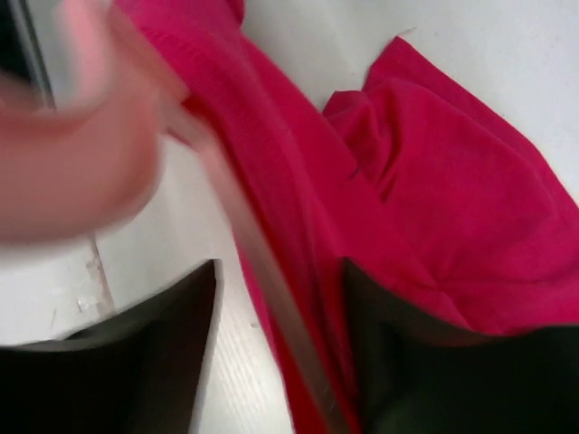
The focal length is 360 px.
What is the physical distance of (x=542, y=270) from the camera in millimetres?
278

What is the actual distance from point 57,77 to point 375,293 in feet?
1.289

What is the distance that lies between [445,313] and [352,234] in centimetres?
9.6

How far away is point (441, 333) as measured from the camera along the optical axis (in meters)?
0.072

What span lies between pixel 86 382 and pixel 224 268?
0.261 meters

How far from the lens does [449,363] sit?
0.149ft

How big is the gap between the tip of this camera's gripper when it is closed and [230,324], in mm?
181

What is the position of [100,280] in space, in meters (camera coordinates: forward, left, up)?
(0.321, 0.172, -0.055)

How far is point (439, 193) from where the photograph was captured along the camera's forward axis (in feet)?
0.969

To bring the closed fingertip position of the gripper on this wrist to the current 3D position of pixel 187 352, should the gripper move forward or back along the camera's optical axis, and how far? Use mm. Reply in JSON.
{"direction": "back", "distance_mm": 43}

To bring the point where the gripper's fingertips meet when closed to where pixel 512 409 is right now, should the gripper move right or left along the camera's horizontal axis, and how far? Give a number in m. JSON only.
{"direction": "right", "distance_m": 0.029}

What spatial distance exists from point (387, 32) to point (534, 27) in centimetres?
12.9

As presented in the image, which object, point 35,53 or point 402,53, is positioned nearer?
point 402,53

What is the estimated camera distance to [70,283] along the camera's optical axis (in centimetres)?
32.2

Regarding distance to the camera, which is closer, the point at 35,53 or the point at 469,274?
the point at 469,274

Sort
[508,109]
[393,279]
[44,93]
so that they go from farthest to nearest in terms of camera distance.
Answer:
1. [44,93]
2. [508,109]
3. [393,279]

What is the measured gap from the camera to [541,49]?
314 millimetres

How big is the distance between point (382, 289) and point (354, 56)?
0.284m

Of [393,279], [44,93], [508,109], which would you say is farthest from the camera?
[44,93]

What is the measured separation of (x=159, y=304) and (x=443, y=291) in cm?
24.8

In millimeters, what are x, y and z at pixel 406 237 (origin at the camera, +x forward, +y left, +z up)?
(293, -94, -15)

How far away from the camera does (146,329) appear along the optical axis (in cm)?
7.9

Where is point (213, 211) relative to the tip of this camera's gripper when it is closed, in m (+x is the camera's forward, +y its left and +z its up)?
(0.172, 0.064, 0.027)

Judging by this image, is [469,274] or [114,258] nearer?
[469,274]

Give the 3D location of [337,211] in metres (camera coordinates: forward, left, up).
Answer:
(0.279, -0.036, 0.007)

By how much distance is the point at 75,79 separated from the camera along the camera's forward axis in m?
0.349

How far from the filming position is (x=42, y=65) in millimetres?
354
